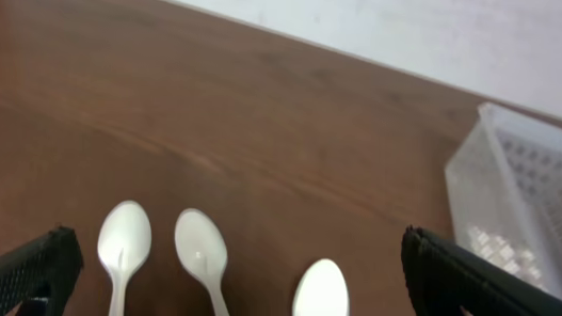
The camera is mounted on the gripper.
How far laterally do the gripper fingers have to travel to be aligned with the white spoon at 124,242, in inches?
3.2 inches left

Would the gripper still be short of the white spoon at 124,242 after advancing 3 inches in the direction it points? (yes/no)
yes

